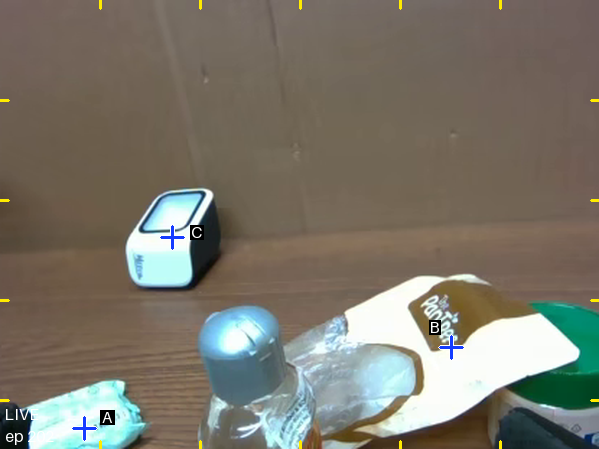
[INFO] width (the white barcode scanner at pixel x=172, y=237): 0.116 m
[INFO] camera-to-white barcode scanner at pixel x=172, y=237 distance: 0.553 m
